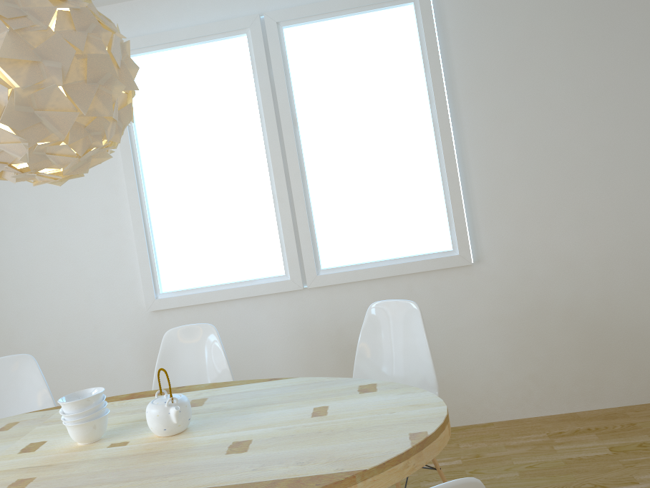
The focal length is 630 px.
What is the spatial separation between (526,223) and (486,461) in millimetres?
1264

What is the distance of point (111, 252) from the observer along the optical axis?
373 cm

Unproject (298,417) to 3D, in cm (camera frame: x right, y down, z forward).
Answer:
(-8, 55, 207)

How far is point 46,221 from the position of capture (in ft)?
12.3

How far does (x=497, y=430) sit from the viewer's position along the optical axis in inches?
139

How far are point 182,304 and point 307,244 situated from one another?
81cm

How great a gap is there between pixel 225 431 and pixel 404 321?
3.47ft

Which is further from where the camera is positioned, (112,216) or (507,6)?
(112,216)

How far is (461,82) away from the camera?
3.49 m

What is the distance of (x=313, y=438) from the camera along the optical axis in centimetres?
188

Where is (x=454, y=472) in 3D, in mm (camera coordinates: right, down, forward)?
(621, 1089, 3136)

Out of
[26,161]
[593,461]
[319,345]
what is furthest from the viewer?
[319,345]

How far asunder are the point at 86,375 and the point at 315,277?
1.51 m

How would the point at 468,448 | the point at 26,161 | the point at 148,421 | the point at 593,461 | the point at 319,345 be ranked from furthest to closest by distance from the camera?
the point at 319,345 → the point at 468,448 → the point at 593,461 → the point at 148,421 → the point at 26,161

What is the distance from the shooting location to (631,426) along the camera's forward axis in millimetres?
3335

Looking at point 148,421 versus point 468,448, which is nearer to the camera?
point 148,421

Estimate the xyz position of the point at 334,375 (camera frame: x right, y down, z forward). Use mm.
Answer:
(54, 748, 3698)

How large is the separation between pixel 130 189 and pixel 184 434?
1.93 m

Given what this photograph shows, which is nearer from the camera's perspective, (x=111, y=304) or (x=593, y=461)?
(x=593, y=461)

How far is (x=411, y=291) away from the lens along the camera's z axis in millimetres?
3621

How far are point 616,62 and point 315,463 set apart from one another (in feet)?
9.25

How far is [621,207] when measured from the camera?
3495 mm

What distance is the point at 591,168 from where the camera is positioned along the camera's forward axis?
348cm
